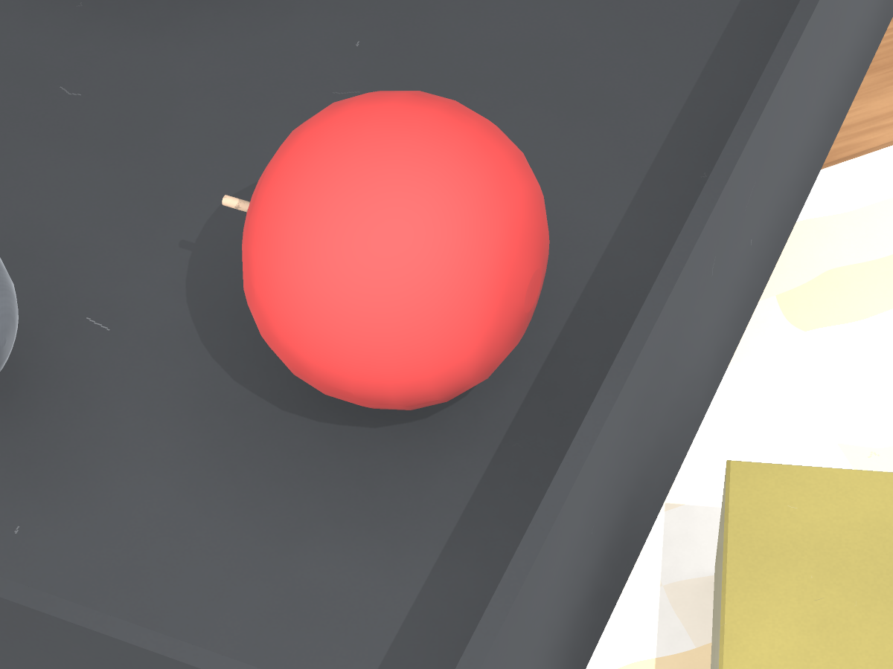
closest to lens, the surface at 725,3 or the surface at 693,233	The surface at 693,233.
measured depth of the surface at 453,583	20.4 inches.
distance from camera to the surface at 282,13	25.7 inches.
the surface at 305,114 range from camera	24.6 inches.
